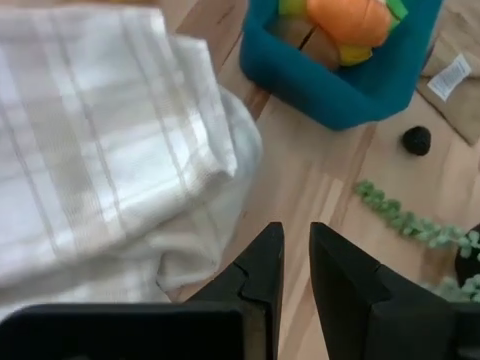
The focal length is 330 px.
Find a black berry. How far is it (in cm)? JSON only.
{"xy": [417, 138], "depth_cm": 29.0}
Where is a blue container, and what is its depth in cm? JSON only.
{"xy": [351, 96], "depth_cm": 21.5}
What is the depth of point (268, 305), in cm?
5.8
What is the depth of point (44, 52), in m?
0.186
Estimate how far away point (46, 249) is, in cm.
17.6
